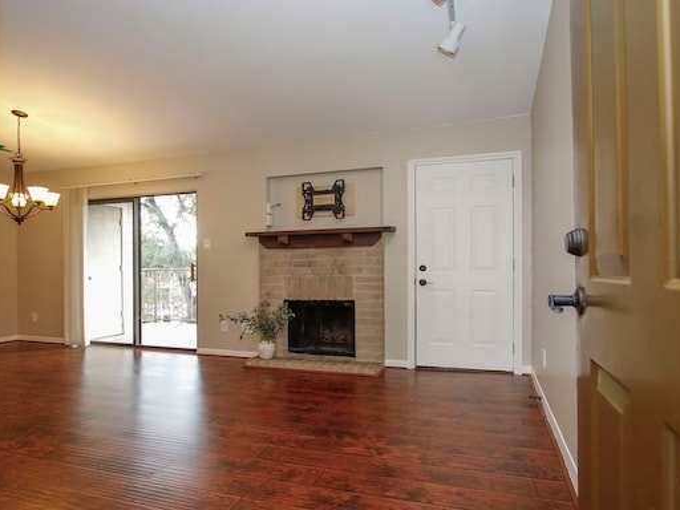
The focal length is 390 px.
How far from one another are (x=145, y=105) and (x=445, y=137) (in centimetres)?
283

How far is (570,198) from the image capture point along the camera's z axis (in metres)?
1.85

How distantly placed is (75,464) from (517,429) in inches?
100

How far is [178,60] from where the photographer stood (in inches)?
108

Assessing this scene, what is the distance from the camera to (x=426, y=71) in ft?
9.53

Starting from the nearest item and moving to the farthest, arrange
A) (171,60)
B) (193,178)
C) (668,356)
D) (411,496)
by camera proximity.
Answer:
1. (668,356)
2. (411,496)
3. (171,60)
4. (193,178)

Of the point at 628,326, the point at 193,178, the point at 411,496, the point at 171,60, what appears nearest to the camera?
the point at 628,326

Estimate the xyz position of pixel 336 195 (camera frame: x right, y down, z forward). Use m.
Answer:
(-0.04, -0.64, 4.19)

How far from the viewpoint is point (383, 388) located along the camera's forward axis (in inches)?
128

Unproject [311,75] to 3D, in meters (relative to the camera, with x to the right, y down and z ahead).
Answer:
(-0.22, -1.39, 2.97)

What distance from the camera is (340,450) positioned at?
6.99ft

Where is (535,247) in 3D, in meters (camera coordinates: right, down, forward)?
(1.65, -0.06, 3.27)

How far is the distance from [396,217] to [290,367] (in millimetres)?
1882

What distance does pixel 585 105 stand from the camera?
79cm

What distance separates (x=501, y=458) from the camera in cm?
205

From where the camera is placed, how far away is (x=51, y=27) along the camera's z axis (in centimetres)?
238

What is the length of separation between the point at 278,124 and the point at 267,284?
1.75 m

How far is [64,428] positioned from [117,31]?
2575 mm

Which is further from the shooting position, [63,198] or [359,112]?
[63,198]

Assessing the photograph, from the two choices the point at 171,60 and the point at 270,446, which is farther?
the point at 171,60

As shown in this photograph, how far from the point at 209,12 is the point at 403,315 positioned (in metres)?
2.99

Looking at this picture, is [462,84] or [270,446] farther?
[462,84]

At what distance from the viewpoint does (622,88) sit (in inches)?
23.2
